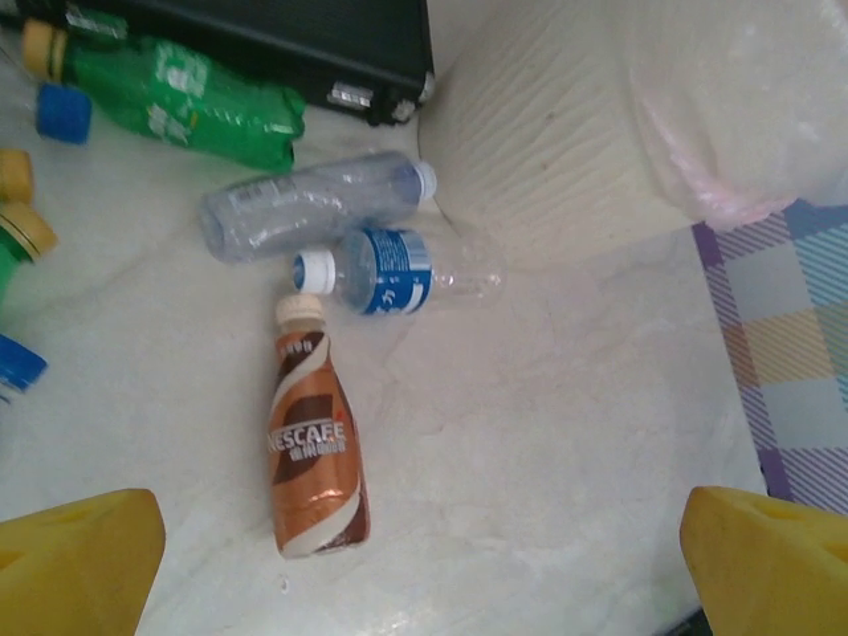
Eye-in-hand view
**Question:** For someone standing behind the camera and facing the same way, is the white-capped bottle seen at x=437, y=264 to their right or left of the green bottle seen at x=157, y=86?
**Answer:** right

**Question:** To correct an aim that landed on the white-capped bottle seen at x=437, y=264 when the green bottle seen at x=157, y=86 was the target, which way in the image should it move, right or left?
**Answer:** left

